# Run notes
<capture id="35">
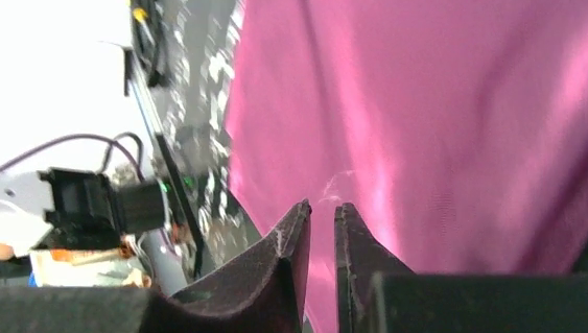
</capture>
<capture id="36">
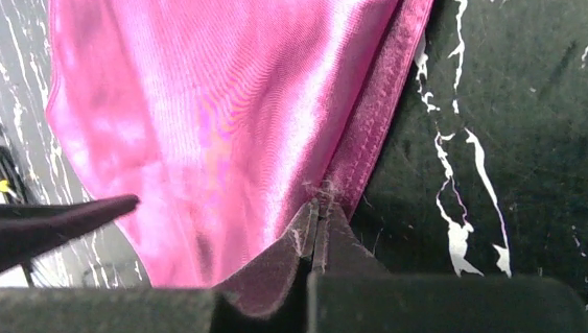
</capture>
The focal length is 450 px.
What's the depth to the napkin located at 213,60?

6.9 inches from the camera.

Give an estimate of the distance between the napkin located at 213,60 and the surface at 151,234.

approx 6.0 inches

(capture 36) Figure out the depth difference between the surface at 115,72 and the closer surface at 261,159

Just about 3.8 inches.

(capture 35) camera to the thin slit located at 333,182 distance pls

Around 8.9 inches.

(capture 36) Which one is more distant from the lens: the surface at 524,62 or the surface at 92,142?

The surface at 92,142 sits farther back.

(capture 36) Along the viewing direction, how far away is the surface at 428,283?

About 1.3 inches.

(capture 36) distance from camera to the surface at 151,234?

Somewhere near 11.5 inches.

